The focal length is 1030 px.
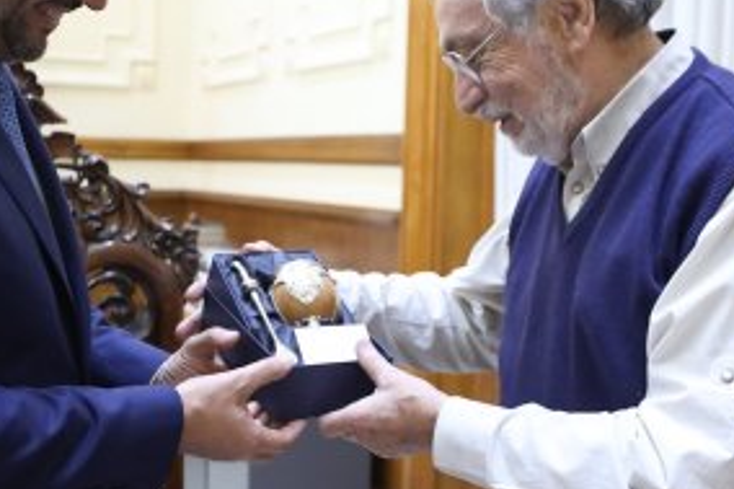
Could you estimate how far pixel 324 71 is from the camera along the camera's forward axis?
3.81 metres

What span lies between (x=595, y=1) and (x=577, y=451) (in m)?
0.50

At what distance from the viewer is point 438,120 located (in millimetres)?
3026

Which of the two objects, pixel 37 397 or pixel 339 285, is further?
pixel 339 285

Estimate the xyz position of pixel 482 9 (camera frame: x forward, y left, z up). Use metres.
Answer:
(1.23, -0.13, 0.28)

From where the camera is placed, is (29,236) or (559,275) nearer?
(29,236)

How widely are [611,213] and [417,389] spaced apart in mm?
290

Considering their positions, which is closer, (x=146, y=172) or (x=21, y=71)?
(x=21, y=71)

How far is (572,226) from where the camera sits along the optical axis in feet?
4.03

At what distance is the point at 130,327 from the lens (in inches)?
65.6

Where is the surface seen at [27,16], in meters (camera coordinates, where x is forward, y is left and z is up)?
(0.97, 0.33, 0.22)

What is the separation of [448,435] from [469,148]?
1.99 metres

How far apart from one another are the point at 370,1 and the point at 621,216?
244 centimetres

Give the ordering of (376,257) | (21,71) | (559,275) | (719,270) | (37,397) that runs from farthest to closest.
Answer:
1. (376,257)
2. (21,71)
3. (559,275)
4. (719,270)
5. (37,397)

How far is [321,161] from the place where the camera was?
3841 mm

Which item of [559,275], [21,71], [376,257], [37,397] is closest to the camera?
[37,397]

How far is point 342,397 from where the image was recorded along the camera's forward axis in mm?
1209

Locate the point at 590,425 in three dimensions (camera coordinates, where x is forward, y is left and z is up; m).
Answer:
(1.07, -0.22, -0.18)

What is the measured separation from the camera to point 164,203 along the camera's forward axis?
5.34 m

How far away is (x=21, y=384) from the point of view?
0.95 meters

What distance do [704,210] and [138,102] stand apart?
4.58m

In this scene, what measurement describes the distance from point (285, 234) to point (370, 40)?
3.14 ft

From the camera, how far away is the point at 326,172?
12.6 ft
